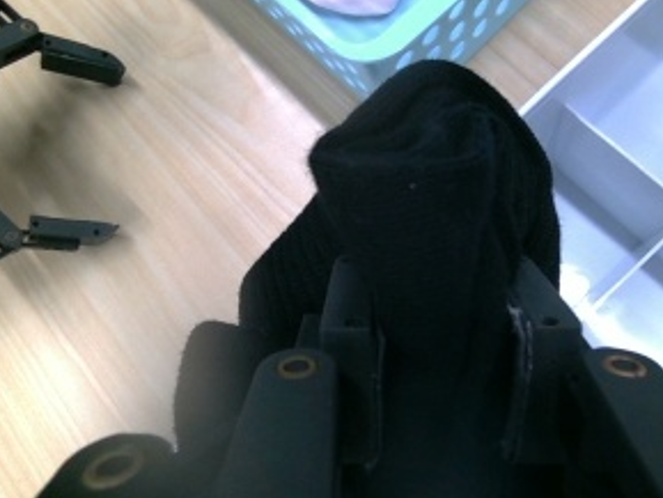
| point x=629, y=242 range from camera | 21.0 centimetres |
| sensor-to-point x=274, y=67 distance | 28.4 centimetres |
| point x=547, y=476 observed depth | 7.7 centimetres |
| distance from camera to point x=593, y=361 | 6.6 centimetres |
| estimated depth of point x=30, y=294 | 30.6 centimetres |
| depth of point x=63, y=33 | 33.6 centimetres |
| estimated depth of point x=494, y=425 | 8.0 centimetres |
